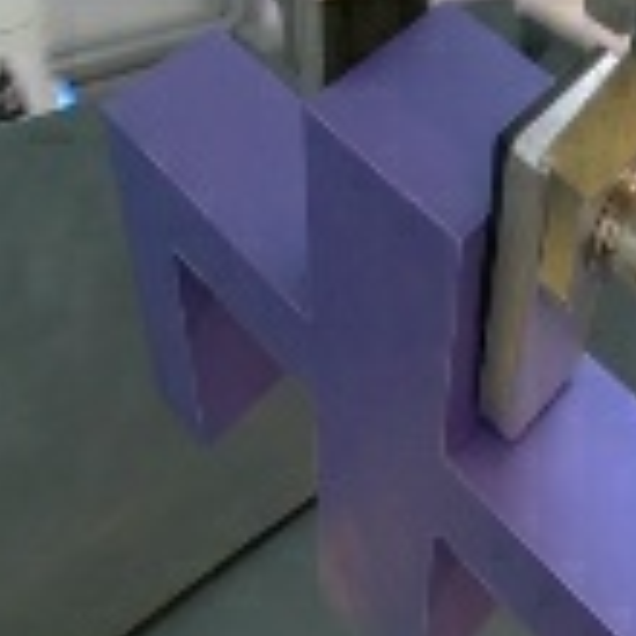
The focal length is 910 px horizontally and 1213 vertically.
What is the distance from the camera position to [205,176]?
0.589ft

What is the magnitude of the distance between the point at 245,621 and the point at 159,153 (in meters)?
0.35

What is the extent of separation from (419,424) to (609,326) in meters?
0.56

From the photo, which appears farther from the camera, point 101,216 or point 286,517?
point 286,517

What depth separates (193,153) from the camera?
7.20 inches

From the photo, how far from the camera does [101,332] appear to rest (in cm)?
49.2

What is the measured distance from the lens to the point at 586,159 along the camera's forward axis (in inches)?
4.29

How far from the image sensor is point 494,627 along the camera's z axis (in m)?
0.53

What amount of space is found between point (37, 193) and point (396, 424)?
14.72 inches

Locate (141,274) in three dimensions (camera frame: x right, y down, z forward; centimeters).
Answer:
(-4.0, -0.7, 21.2)

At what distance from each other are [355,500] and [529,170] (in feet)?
0.24

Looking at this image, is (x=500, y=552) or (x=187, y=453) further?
(x=187, y=453)

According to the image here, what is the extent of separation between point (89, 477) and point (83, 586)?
43 mm

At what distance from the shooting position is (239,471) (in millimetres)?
534

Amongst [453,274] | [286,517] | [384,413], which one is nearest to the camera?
[453,274]

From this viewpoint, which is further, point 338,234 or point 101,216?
point 101,216

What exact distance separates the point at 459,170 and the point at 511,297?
1.5 cm

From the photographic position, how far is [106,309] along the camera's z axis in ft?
1.63

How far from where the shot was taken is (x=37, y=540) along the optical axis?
455 millimetres

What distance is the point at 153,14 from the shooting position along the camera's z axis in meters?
1.13

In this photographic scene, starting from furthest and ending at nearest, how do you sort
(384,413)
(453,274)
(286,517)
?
(286,517) > (384,413) > (453,274)

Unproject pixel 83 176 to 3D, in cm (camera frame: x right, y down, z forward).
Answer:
(-12.3, -5.4, 50.0)

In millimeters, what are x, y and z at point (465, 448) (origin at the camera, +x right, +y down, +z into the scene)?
(23, 16, 142)
